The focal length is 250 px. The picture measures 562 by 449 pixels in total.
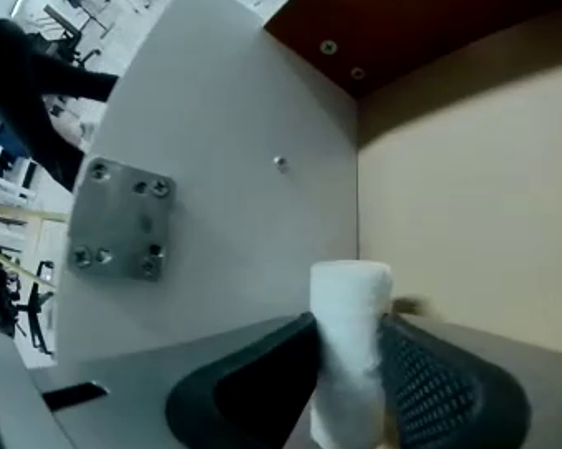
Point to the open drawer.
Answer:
[229, 163]

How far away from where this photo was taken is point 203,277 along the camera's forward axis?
104 mm

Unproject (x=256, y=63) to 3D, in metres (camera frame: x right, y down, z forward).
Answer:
(-0.019, -0.094, 0.133)

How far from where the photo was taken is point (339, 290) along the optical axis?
104 millimetres

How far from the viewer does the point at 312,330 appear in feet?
0.350

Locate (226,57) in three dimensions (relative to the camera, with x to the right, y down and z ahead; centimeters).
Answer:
(-3.4, -9.1, 12.3)

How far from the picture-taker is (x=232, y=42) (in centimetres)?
12.6

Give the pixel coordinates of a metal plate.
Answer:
(123, 222)

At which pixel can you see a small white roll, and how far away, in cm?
(352, 312), 10.1 cm

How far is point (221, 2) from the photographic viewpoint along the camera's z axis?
4.87 inches

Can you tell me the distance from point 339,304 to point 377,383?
0.045 m

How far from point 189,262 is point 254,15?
6.15 inches

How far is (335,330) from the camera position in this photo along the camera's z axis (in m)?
0.104

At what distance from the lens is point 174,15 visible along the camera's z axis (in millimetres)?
108

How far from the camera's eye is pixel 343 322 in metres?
0.103
